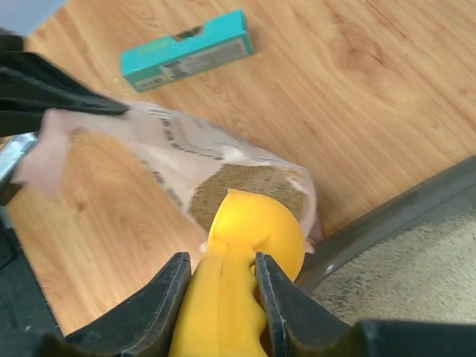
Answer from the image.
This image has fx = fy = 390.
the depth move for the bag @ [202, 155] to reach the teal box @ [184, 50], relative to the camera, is farther
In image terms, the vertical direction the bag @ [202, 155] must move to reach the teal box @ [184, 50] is up.
